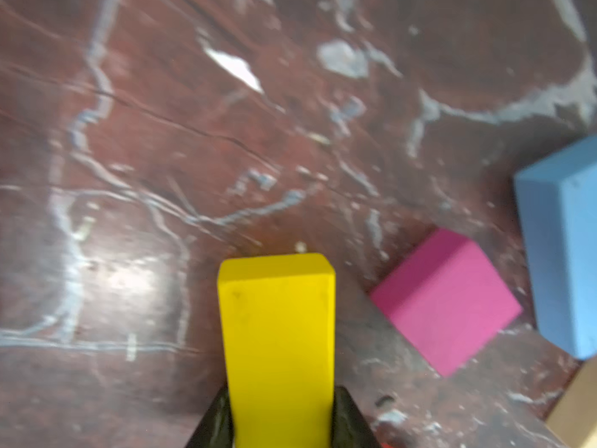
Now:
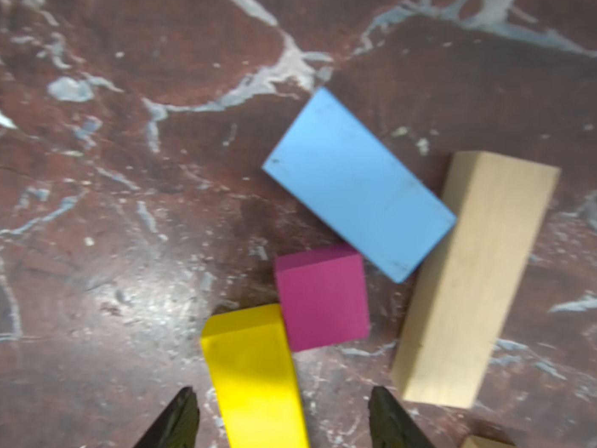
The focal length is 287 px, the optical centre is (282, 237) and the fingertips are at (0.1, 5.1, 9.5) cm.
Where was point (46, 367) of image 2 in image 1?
[201, 386]
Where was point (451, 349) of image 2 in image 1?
out of view
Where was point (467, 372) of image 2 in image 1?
out of view
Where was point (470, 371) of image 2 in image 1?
out of view
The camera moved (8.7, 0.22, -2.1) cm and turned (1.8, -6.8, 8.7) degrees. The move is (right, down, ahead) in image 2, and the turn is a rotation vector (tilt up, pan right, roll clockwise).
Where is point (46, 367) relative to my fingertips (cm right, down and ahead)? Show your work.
In image 1: (201, 386)
Lens distortion: small
With the camera's turn undone = (201, 386) rotated by (-1.8, 6.8, -8.7) degrees = (259, 402)
Shift in x = 259 - 46 = 213 px
Pixels from centre = 259 - 282 = -23 px
Depth = (focal length · move right - pixels from centre · move ahead) / shift = (287 · 8.7 - (-23) · (-2.1)) / 213 = (2496.9 - 48.3) / 213 = 2448.6 / 213 = 11.5 cm
Right of the camera ≈ -9.4 cm
Down from the camera ≈ 4.9 cm
From the fingertips = (right, down, depth) - fingertips = (-9.4, 4.9, 11.5) - (0.1, 5.1, 9.5) = (-9.5, -0.2, 2.0) cm
Between the fingers? no
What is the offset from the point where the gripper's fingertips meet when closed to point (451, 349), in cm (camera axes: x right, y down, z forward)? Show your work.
In image 1: out of view, so can't triangulate
Depth ≈ 10.8 cm
Right of the camera ≈ 6.4 cm
Down from the camera ≈ 3.9 cm
From the fingertips = (right, down, depth) - fingertips = (6.4, 3.9, 10.8) - (0.1, 5.1, 9.5) = (6.3, -1.2, 1.3) cm
Between the fingers? no
